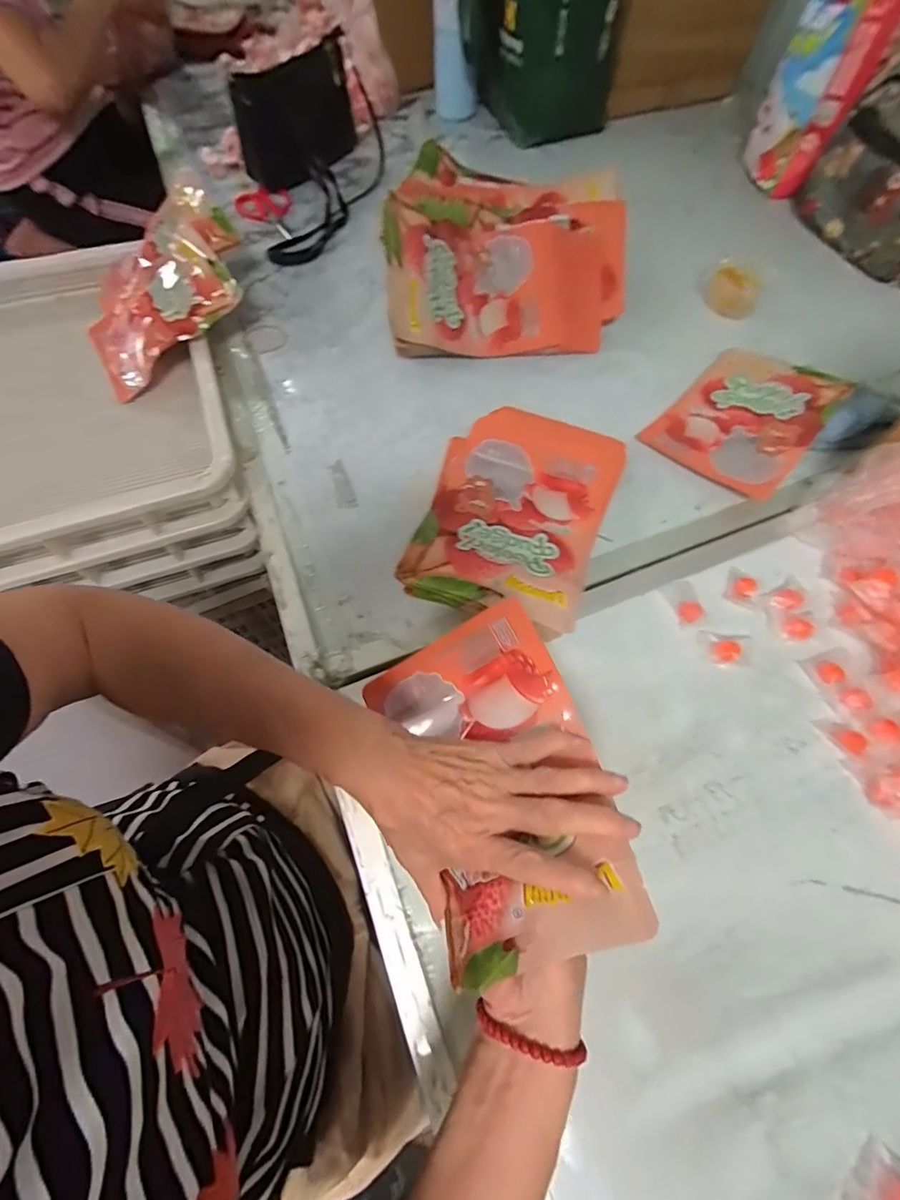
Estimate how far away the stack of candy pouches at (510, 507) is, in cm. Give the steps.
Edges: (535, 413), (471, 611)
Real size ~ 21.6 cm
Apparent size = sqrt((535 - 471)**2 + (611 - 413)**2) = 208 px
Focal length ~ 490 px
Depth = focal length * real size / apparent size = 490 * 21.6 / 208 = 50.9 cm
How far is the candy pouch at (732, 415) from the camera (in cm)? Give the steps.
Edges: (637, 438), (854, 386)
Real size ~ 26.5 cm
Apparent size = sqrt((854 - 637)**2 + (438 - 386)**2) = 223 px
Depth = focal length * real size / apparent size = 490 * 26.5 / 223 = 58.2 cm
